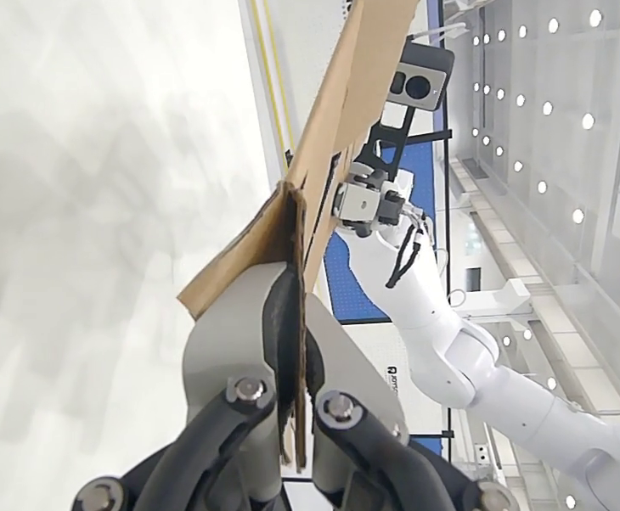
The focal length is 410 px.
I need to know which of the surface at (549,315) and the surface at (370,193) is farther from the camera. surface at (549,315)
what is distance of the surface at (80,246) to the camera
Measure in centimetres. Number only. 24.9
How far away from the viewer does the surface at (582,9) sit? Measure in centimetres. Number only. 497.8
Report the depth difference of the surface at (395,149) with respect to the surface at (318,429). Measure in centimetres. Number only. 29.5
